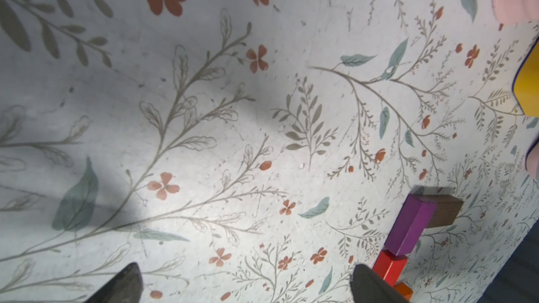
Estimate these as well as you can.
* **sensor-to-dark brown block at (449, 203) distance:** 22.1 centimeters
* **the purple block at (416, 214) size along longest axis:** 5.8 centimeters
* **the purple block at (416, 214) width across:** 2.9 centimeters
